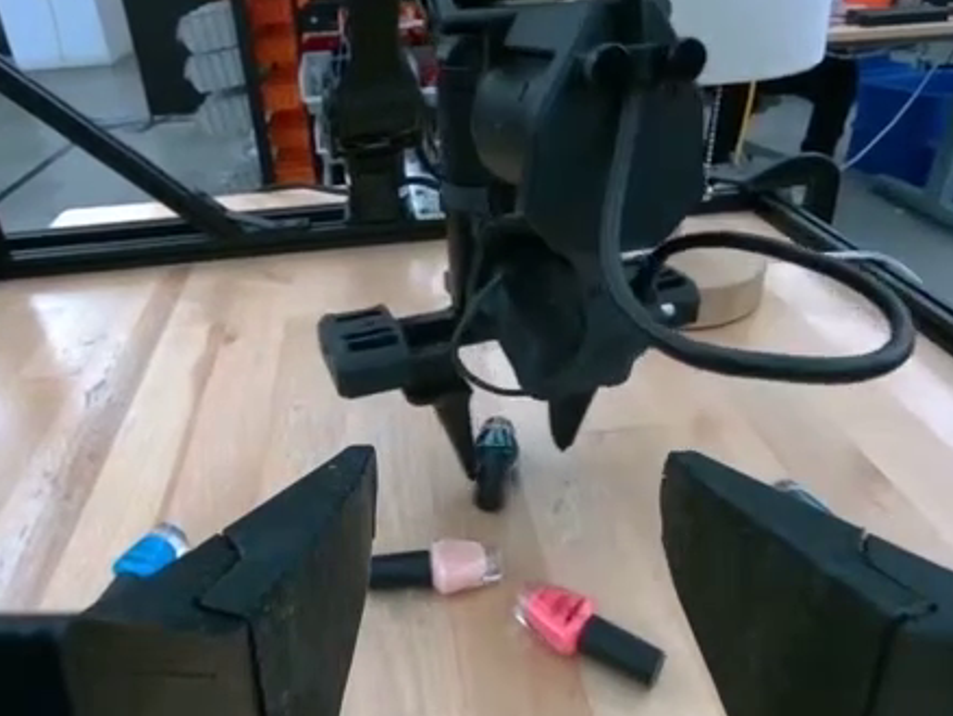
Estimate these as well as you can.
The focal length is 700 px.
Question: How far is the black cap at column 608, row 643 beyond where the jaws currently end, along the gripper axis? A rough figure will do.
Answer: ~0.12 metres

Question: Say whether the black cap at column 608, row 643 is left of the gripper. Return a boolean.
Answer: false

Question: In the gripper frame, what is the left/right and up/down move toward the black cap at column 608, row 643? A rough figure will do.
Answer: 0.05 metres right; 0.15 metres down

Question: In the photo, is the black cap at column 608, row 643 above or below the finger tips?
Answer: below

